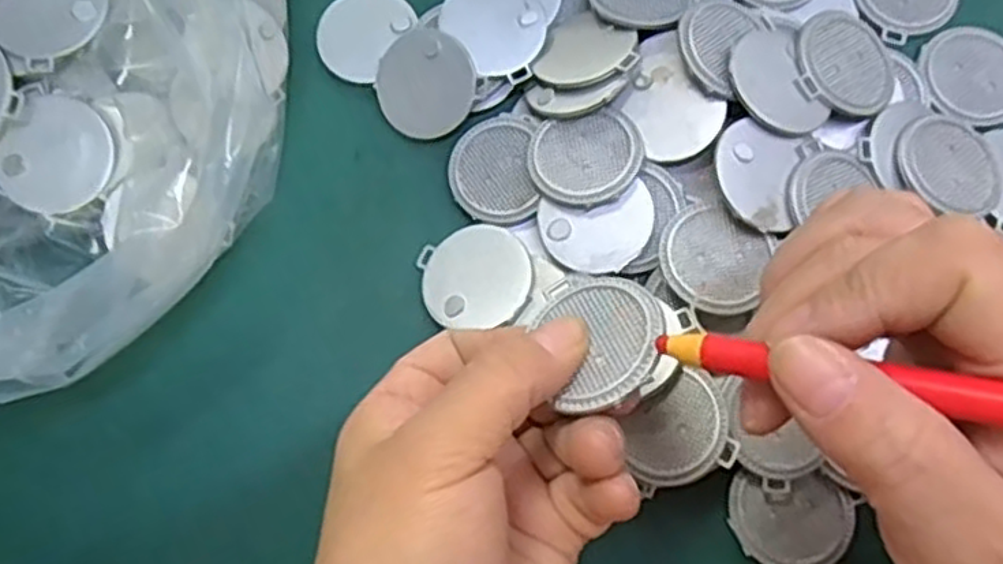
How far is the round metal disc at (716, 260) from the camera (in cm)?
28.7
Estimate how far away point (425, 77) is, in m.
0.321
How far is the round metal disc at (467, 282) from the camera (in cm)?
30.5
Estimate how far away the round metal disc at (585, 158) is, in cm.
30.1
